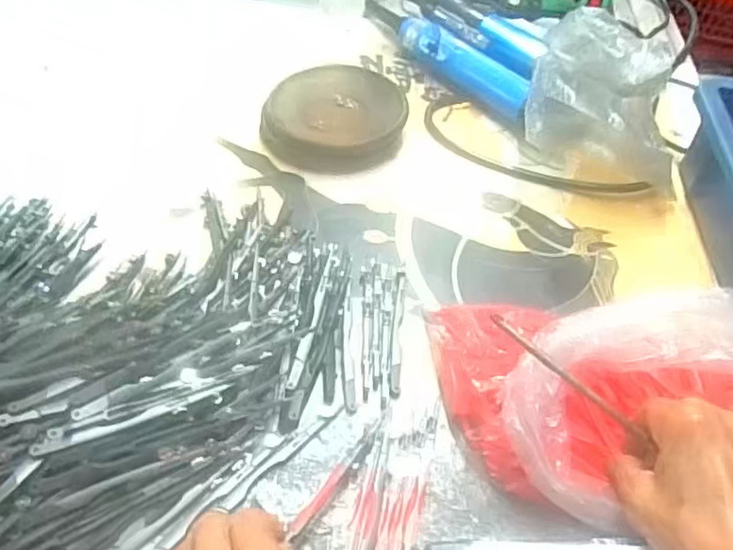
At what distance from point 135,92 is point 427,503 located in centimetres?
42.4

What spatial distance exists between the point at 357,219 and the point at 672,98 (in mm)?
354

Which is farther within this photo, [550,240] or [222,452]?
[550,240]

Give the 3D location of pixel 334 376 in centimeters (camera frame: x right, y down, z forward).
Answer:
(-2.0, 6.2, 39.6)

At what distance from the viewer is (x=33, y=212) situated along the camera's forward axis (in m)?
0.45

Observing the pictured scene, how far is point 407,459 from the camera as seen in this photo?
1.199ft

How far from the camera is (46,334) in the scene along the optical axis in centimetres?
36.3

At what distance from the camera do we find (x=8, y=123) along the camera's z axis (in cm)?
52.0

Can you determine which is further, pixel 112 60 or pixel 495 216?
pixel 112 60

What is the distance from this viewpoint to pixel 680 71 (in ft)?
2.17

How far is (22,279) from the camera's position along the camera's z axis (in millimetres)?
405

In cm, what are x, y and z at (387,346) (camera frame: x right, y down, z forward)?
(1.3, 4.6, 41.7)

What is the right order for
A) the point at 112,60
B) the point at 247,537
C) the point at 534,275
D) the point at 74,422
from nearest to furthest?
the point at 247,537
the point at 74,422
the point at 534,275
the point at 112,60

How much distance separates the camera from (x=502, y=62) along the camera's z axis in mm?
580

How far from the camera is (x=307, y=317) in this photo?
0.40 meters

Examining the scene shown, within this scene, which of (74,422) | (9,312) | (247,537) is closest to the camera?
(247,537)

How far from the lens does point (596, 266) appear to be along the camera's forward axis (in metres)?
0.48

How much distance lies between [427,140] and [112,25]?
1.080 feet

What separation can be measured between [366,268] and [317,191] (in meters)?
0.09

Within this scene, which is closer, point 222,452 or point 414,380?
point 222,452

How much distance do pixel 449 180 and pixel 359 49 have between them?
0.641ft

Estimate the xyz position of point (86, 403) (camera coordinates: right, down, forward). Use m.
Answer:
(-0.146, 0.067, 0.332)

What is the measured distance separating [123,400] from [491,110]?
407 millimetres
